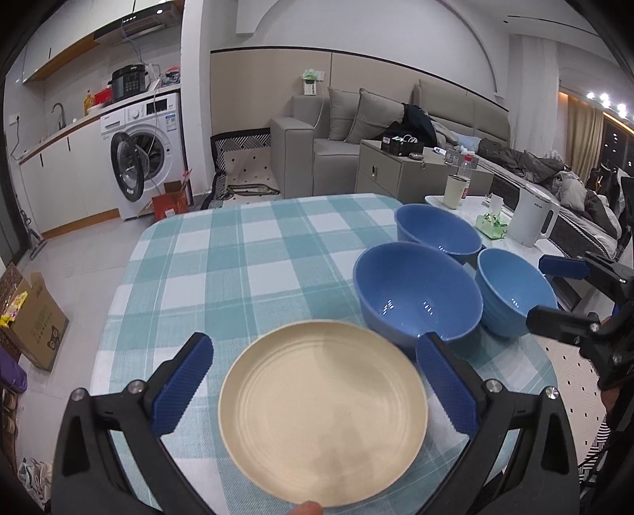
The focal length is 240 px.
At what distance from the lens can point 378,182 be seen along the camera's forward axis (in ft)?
3.79

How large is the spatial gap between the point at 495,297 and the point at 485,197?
1193 millimetres

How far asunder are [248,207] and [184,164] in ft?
4.07

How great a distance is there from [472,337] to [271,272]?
1.126ft

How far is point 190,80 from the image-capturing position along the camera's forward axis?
41.72 inches

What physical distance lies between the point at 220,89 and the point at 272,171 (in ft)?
2.98

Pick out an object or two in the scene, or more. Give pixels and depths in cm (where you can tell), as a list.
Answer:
- cream plate (323,412): 22.3 cm
- green tissue pack (491,226): 70.0 cm
- washing machine (147,155): 117.2 cm
- checked table (246,254): 44.0 cm
- cardboard box (34,321)
- large bowl (416,295): 33.3 cm

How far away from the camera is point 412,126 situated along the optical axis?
156.3 cm

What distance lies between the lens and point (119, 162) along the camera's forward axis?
3.727 feet

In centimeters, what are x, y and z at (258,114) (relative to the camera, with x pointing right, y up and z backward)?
(-48.7, 128.8, -177.8)

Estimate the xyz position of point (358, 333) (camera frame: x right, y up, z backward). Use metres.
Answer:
(0.050, -0.080, -0.267)

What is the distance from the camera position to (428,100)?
1876 mm

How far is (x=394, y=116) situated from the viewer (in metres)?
1.58

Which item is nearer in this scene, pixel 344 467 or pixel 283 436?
pixel 344 467

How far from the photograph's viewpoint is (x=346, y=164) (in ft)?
4.88

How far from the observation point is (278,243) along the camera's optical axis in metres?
0.47

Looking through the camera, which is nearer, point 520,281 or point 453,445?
point 453,445

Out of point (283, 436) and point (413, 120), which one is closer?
point (283, 436)
